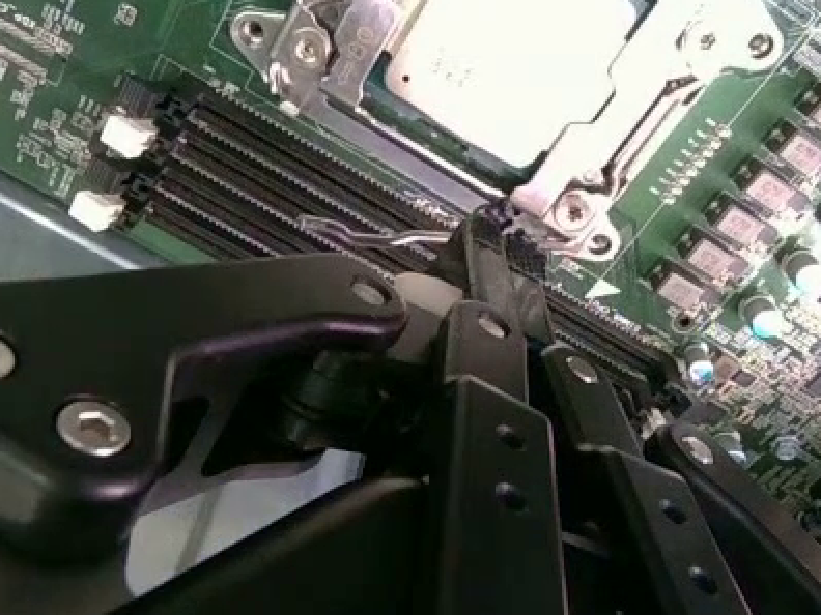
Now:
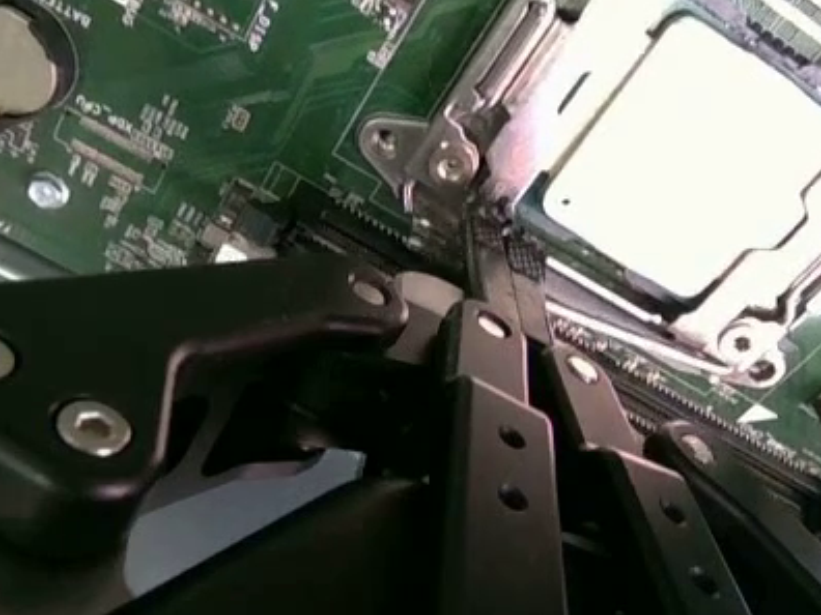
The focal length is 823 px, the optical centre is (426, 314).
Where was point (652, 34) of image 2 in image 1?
out of view
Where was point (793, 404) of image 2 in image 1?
[632, 279]
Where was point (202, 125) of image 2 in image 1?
[95, 21]
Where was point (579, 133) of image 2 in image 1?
[411, 14]
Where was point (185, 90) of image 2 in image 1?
out of view
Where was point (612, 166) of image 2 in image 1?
[442, 45]
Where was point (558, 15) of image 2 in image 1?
out of view
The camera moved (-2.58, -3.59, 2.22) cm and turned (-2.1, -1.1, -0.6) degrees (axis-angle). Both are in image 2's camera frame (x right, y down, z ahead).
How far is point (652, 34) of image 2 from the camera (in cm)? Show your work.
Same point in image 1: out of view, so can't triangulate
Depth by eye ≈ 13.5 cm
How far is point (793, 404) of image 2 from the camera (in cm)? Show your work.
Same point in image 1: (632, 279)
Lens distortion: small
Without the rotation = (632, 279) rotated by (2.1, 1.1, 0.6) degrees = (650, 251)
Disparity in y = 251 - 404 = -153 px
Pixels from centre = 251 - 314 = -63 px
Depth = (focal length · move down - pixels from centre · move ahead) / disparity = (823 · (-3.59) - (-63) · 2.22) / (-153) = (-2954.57 - (-139.86)) / (-153) = -2814.71 / (-153) = 18.4 cm
